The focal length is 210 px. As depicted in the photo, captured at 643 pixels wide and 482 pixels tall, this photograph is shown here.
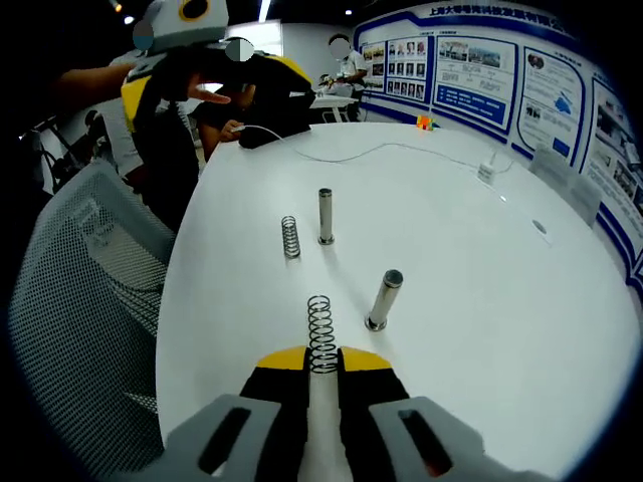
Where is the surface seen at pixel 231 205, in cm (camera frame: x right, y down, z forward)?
(-13.4, -6.2, 27.9)

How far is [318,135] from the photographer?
1.795 ft

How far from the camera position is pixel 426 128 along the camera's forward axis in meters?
0.700

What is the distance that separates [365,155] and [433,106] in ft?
8.849

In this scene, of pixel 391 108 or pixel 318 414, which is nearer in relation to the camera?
pixel 318 414

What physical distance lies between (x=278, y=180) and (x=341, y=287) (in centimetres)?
22.8

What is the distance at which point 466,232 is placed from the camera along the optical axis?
0.763 ft

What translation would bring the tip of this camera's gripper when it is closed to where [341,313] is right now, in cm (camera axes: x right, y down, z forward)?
(0.8, -1.1, 3.6)

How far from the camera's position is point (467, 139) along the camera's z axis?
718 mm

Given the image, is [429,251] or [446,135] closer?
[429,251]

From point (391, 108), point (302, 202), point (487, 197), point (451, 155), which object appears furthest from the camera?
point (391, 108)

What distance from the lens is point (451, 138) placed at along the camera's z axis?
66.5 cm

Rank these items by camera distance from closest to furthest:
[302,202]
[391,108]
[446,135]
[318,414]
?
1. [318,414]
2. [302,202]
3. [446,135]
4. [391,108]

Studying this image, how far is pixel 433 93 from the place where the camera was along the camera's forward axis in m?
1.941

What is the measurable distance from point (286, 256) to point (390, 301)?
11.6cm

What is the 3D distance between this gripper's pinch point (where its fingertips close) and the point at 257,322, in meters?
0.064

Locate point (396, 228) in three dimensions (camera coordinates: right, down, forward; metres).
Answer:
(0.082, -0.024, 0.236)

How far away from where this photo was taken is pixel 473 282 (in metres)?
0.177

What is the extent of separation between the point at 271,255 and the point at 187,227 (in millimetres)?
145

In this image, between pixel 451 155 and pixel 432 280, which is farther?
pixel 451 155

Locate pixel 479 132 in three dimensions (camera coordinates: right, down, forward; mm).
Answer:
(1667, -1263, 1578)

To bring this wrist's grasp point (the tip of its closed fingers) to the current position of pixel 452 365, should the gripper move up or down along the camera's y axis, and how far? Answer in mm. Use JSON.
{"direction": "down", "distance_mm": 27}

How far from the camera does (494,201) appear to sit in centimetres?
30.1

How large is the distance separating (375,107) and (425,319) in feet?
13.871

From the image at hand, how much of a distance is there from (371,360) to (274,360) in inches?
1.74

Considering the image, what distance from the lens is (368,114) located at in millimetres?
3579

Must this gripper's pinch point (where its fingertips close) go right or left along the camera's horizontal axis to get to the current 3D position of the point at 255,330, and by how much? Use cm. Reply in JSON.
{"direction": "left", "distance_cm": 5.8}
